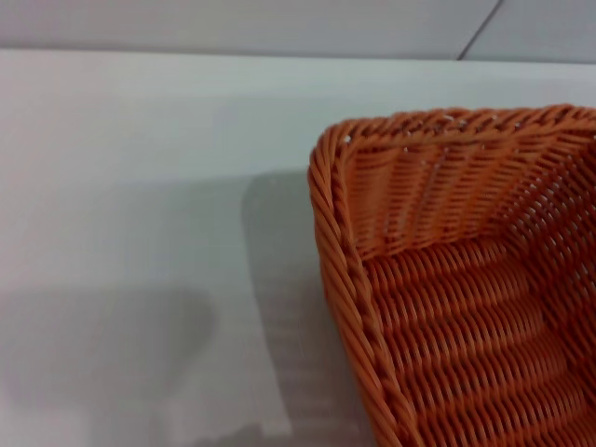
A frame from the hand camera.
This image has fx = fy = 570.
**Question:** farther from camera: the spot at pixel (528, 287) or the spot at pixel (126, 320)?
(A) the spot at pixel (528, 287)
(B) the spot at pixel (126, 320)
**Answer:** A

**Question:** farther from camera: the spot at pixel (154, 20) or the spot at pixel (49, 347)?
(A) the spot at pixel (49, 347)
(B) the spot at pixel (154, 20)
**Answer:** B

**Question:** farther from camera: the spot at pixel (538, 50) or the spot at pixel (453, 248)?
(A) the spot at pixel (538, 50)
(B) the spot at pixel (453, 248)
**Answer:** A

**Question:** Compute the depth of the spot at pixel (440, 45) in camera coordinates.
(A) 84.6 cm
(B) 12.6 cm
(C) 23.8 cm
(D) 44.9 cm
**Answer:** D

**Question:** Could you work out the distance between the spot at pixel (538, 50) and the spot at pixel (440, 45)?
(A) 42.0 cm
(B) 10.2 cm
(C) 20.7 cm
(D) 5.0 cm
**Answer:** B

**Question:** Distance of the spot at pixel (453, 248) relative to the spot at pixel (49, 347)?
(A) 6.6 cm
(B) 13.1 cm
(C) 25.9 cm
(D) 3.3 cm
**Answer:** C

